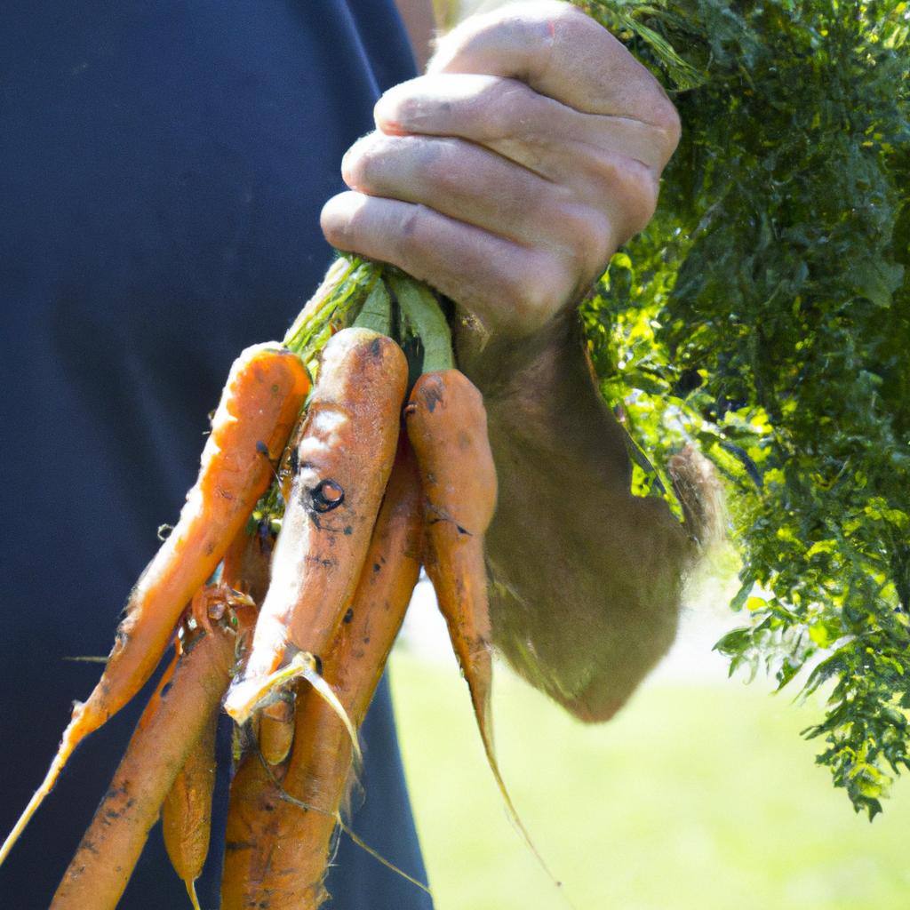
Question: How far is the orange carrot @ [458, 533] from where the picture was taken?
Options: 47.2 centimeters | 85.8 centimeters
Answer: 47.2 centimeters

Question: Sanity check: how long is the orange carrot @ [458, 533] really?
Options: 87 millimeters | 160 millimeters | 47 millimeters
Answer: 160 millimeters

